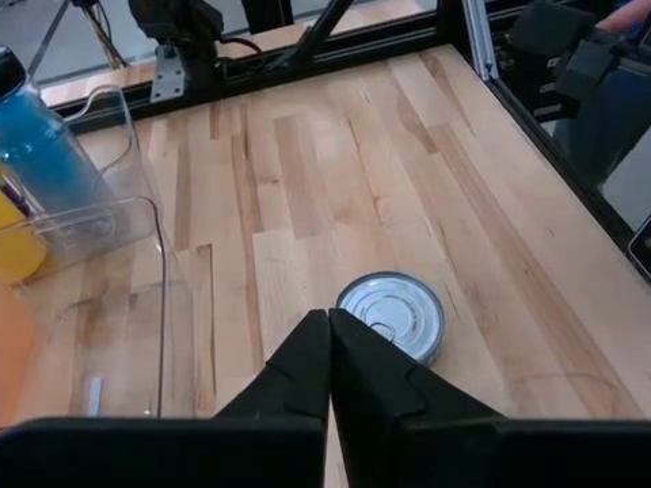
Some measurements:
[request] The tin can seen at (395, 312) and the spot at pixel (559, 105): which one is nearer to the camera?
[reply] the tin can seen at (395, 312)
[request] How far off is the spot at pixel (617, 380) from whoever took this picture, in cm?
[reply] 32.8cm
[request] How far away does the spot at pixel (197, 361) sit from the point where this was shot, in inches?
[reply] 14.7in
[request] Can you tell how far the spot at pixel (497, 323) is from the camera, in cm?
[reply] 36.5cm
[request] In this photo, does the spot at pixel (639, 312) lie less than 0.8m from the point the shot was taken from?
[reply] yes
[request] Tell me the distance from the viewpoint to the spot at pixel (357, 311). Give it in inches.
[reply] 14.0in
